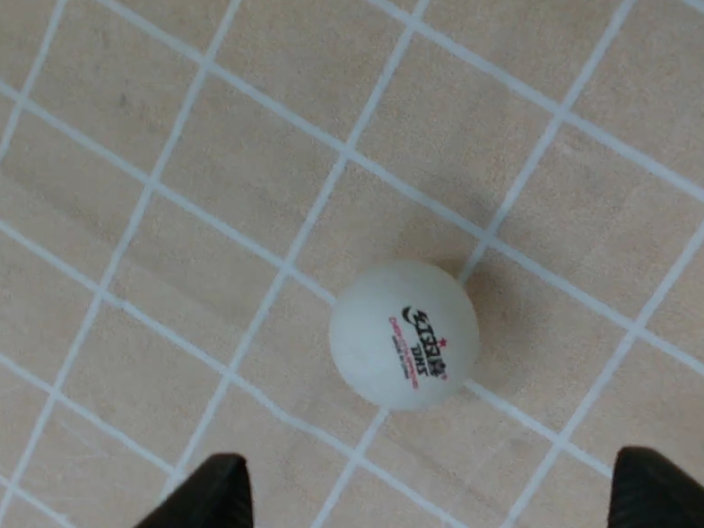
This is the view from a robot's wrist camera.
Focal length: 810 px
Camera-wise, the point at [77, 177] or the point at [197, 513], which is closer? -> the point at [197, 513]
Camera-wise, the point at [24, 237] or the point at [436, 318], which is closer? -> the point at [436, 318]
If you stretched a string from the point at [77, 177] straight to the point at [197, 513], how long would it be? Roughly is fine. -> about 19 cm
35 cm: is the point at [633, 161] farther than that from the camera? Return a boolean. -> false
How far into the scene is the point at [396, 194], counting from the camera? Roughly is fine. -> about 23 cm
